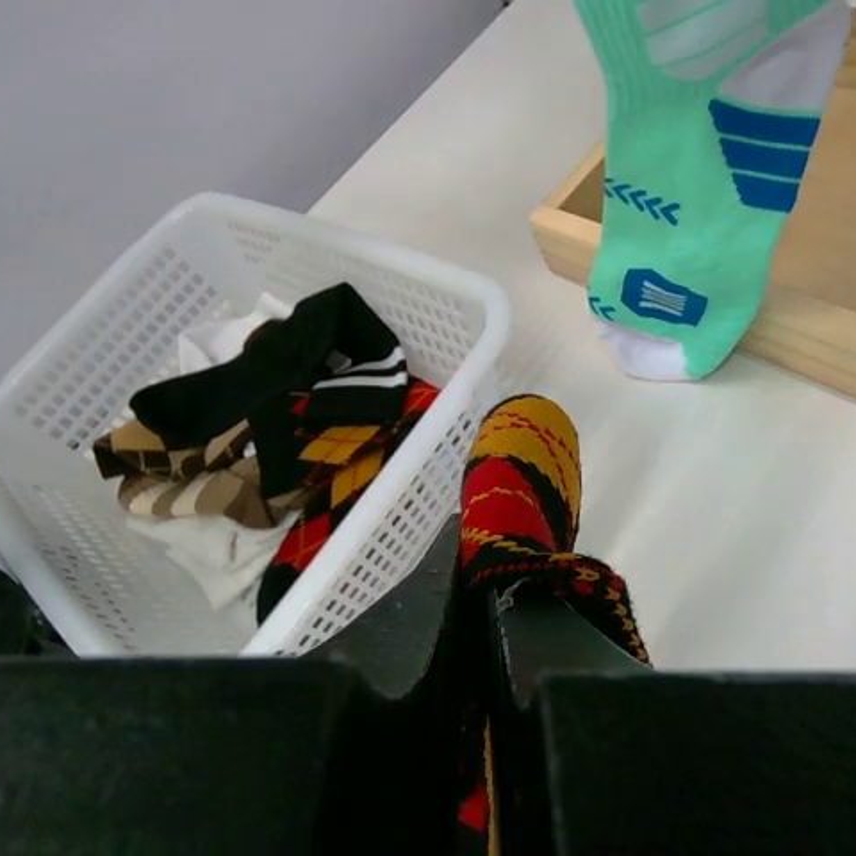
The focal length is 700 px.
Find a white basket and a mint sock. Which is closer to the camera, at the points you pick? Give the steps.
White basket: pixel (107, 587), depth ≈ 41.3 cm
Mint sock: pixel (717, 88), depth ≈ 28.3 cm
Depths: 28.3 < 41.3
Closer: mint sock
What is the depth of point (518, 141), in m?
0.594
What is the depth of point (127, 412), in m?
0.539
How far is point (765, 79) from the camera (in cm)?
28.0
